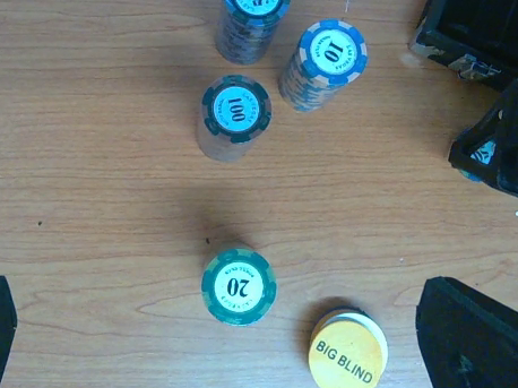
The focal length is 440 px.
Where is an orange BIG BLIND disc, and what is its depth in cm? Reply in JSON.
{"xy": [347, 360], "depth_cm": 27.6}
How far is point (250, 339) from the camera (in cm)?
29.4
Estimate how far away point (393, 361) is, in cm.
29.6
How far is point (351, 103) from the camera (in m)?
0.322
